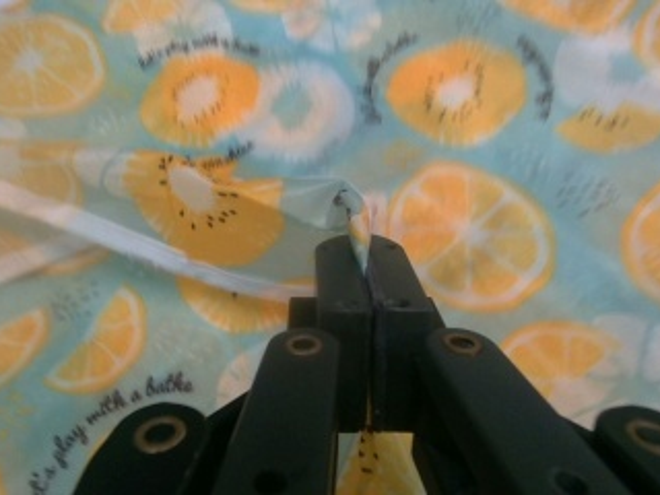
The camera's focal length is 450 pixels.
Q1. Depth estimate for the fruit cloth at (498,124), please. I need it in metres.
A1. 0.157 metres

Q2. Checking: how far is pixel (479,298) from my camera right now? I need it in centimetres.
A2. 13.2 centimetres

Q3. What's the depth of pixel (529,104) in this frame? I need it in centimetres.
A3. 15.9 centimetres

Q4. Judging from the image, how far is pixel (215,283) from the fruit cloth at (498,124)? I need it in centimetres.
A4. 11.0 centimetres

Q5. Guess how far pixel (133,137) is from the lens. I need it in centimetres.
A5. 16.2 centimetres

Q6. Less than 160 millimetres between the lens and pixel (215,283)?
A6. yes

